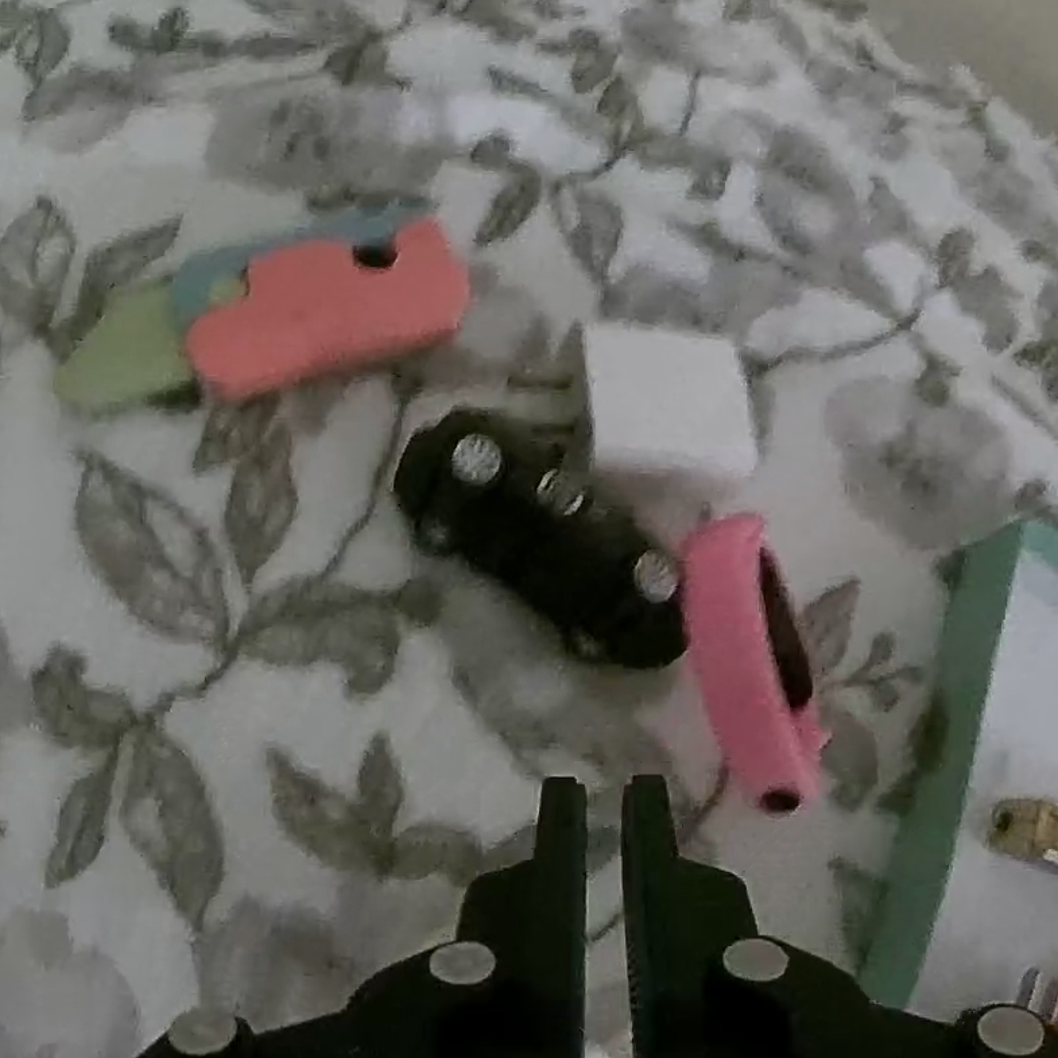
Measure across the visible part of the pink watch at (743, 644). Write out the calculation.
True span ≈ 6.4 cm
Opposite edges: (705, 526), (797, 807)
Span in the image = √((797 - 705)² + (807 - 526)²) = 296 px
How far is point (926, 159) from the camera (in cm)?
30.6
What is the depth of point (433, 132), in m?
0.22
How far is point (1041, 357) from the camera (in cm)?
28.6
